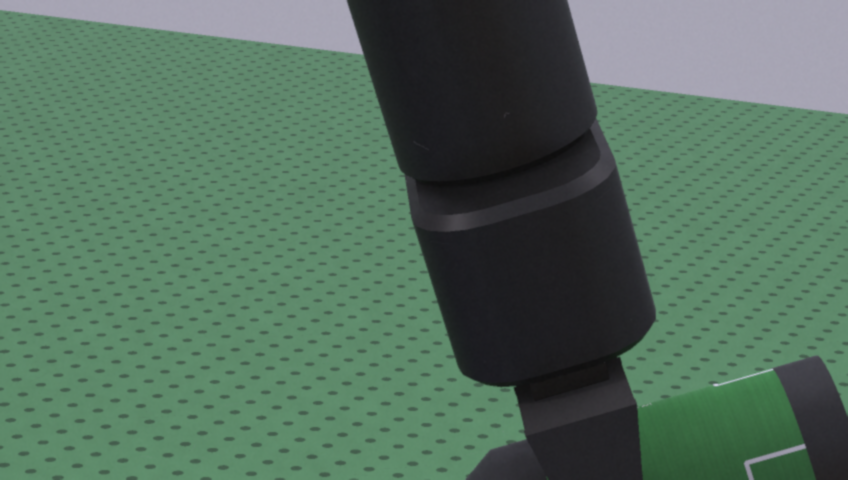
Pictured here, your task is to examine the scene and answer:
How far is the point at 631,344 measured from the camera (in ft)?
1.95

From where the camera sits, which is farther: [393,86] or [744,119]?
[744,119]

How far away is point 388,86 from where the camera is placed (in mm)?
595

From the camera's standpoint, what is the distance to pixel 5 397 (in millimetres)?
3130

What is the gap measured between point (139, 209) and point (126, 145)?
1.584 ft

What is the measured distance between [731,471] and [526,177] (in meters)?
0.12

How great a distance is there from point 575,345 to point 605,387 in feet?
0.05

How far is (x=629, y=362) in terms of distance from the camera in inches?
130.23

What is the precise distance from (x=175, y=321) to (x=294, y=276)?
0.990 feet

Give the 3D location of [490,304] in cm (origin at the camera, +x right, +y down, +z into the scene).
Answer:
(1.9, 1.8, 58.5)

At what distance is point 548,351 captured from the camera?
59.0cm

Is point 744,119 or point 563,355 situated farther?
point 744,119

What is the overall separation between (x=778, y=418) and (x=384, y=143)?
154.99 inches

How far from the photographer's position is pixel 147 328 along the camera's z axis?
3.42m

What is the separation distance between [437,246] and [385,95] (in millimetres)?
48

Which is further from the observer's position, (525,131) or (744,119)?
(744,119)

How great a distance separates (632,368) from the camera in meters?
3.28

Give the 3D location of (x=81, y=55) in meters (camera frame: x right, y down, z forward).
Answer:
(-0.871, -0.469, 5.348)

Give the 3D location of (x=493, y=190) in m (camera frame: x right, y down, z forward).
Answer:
(0.019, -0.014, 0.588)

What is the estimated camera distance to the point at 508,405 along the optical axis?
3129 millimetres

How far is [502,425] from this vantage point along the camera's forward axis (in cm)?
305.4
